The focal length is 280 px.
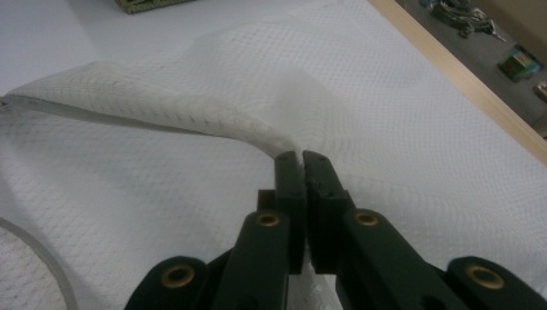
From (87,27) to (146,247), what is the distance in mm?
209

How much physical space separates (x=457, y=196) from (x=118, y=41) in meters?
0.350

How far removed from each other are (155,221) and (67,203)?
0.057 meters

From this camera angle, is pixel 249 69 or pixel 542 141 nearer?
pixel 249 69

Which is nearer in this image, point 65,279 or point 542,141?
point 65,279

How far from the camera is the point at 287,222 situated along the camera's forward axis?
6.9cm

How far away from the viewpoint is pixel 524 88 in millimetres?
1791

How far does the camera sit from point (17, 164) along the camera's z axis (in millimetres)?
186

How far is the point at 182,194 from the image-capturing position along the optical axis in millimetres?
200

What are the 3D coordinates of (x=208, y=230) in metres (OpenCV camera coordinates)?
(-0.045, 0.052, 0.194)

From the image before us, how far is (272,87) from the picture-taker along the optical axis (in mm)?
270

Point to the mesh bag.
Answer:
(213, 110)

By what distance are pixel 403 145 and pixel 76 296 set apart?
288mm

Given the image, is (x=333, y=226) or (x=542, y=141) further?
(x=542, y=141)

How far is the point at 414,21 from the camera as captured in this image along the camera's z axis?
17.17 inches

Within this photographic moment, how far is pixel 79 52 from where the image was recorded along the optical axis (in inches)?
9.42

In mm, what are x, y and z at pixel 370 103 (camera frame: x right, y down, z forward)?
(104, -54, 297)

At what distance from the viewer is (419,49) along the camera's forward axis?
1.312 feet
